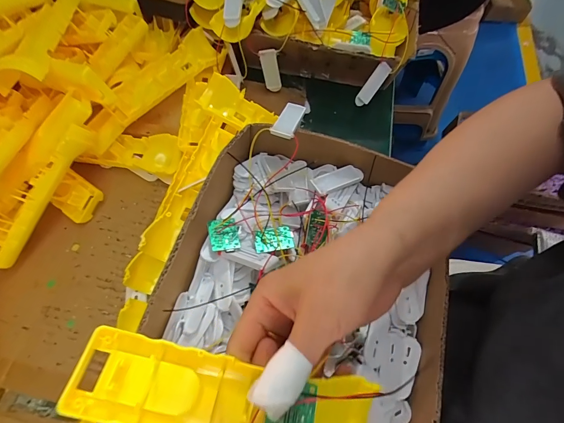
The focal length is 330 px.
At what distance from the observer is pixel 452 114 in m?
2.347

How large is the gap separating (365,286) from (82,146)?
31.0 centimetres

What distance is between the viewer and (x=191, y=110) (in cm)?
39.8

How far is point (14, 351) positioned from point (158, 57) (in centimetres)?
36.4

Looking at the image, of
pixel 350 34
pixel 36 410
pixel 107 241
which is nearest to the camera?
pixel 36 410

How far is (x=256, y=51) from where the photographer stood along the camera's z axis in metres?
0.414

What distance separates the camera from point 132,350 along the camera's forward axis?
185 mm

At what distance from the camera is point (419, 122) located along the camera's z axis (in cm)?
118.2

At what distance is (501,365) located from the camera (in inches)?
8.74

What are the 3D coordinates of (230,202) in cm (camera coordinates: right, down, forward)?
(-5.5, -1.0, 35.0)

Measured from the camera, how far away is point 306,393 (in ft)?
0.586

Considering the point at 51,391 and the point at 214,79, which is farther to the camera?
the point at 214,79

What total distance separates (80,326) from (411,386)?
1.034ft

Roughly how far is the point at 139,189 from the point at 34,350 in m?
0.191

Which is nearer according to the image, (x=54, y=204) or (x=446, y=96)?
(x=54, y=204)

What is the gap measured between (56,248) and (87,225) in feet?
0.131

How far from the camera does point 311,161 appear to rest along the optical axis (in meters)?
0.352

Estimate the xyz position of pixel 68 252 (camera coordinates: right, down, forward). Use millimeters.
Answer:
(-235, 45, 359)

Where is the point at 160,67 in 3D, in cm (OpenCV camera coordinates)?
(-15.0, -17.9, 40.3)

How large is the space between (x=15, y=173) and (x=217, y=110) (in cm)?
22.6

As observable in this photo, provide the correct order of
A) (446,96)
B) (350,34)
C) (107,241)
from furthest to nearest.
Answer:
(446,96)
(350,34)
(107,241)

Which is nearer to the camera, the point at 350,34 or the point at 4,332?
the point at 4,332

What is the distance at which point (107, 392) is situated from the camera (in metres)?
0.173
